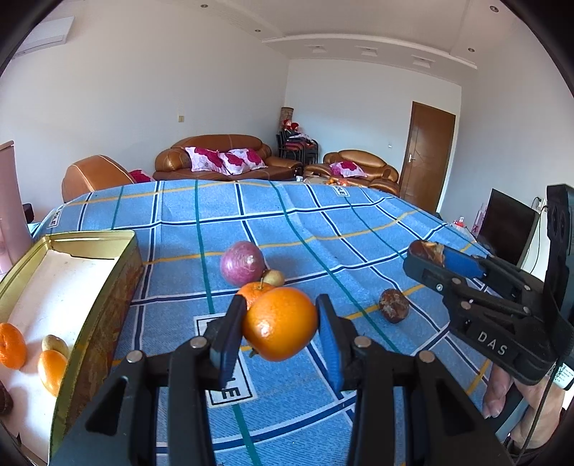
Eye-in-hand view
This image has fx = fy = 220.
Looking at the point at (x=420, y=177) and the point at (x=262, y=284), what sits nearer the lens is the point at (x=262, y=284).
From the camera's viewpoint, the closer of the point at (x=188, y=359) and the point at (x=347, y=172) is the point at (x=188, y=359).
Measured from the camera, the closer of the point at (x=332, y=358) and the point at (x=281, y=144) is the point at (x=332, y=358).
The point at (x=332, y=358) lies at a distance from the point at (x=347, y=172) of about 3.39 m.
